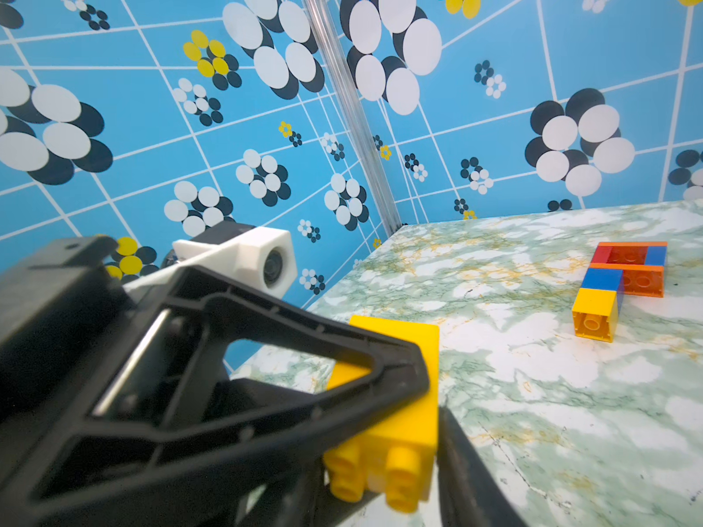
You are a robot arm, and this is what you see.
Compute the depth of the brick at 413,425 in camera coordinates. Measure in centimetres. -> 7.6 centimetres
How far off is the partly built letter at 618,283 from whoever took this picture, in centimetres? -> 28.8 centimetres
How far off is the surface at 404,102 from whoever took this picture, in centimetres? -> 67.8 centimetres
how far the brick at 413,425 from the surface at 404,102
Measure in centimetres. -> 72.7 centimetres
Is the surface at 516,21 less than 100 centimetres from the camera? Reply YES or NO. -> YES
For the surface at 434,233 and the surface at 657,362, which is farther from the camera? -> the surface at 434,233
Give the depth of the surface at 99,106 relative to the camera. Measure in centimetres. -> 45.8 centimetres
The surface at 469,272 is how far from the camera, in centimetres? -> 48.0 centimetres
